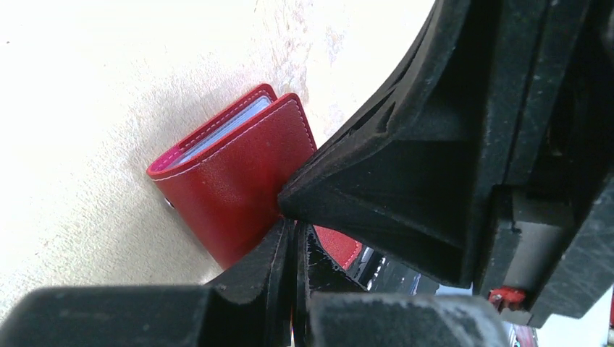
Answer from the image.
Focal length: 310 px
How far left/right must the TCP travel to sit in line with the red card holder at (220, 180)? A rough figure will do.
left 3 centimeters

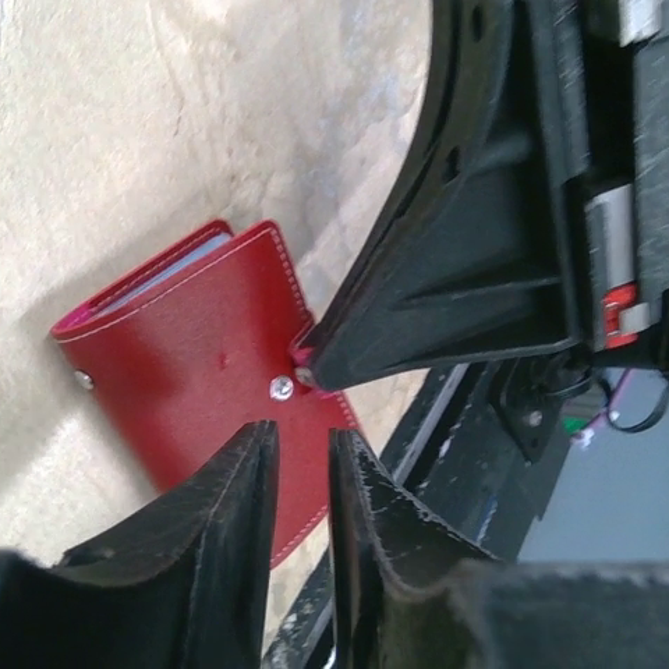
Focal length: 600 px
How far left/right must the TCP travel to sit in line with the red card holder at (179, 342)? A rough figure will do.
left 4 centimeters

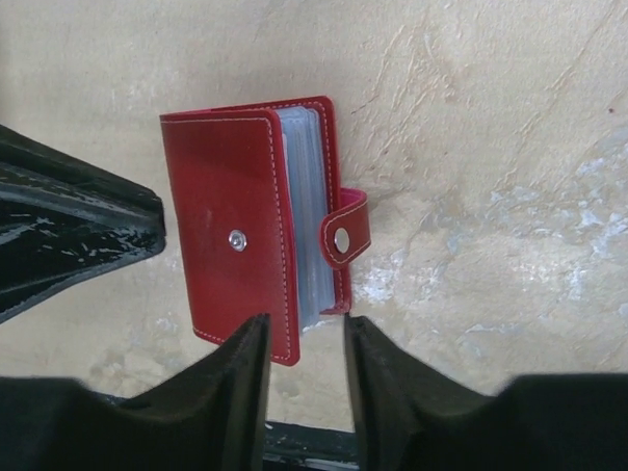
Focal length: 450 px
How far left/right must the TCP travel to sit in line with the red card holder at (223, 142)? A rough figure will do.
left 3 centimeters

